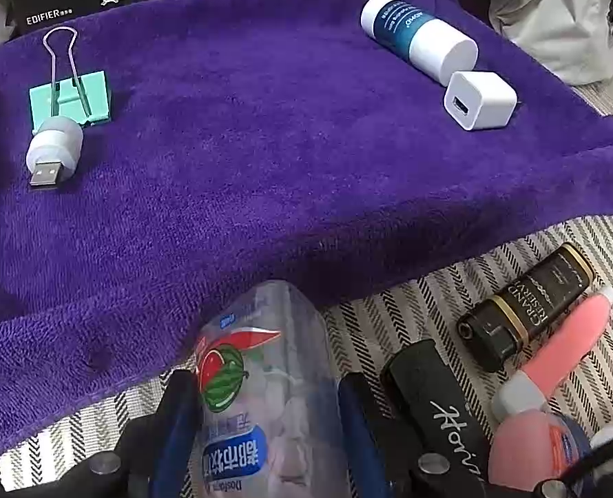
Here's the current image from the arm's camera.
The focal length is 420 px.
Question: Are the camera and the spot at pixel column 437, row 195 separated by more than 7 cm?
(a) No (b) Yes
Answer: (b) Yes

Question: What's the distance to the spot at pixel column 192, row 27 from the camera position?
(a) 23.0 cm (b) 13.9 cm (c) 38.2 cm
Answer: (a) 23.0 cm

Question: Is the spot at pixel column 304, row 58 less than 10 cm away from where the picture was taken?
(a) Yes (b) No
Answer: (b) No

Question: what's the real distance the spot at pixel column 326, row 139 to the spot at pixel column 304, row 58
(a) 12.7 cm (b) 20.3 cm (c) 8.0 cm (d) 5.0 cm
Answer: (c) 8.0 cm

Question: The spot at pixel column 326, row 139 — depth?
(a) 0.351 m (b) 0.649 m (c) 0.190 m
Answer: (c) 0.190 m

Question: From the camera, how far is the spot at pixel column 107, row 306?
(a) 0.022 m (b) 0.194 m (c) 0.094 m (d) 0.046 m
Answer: (c) 0.094 m

